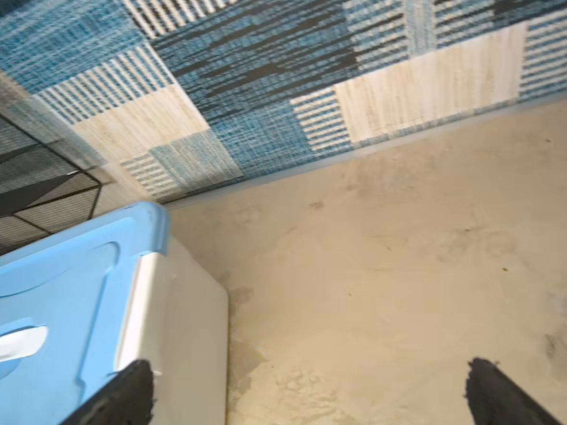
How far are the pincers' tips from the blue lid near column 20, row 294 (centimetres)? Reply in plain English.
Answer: From the end effector fingertips to the blue lid near column 20, row 294 it is 39.7 centimetres.
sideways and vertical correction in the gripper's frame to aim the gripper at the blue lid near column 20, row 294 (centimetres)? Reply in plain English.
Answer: The sideways and vertical offset from the gripper's axis to the blue lid near column 20, row 294 is 30.5 centimetres left and 15.2 centimetres down.
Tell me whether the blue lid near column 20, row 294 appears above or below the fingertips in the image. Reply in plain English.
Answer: In the image, the blue lid near column 20, row 294 is above the fingertips.
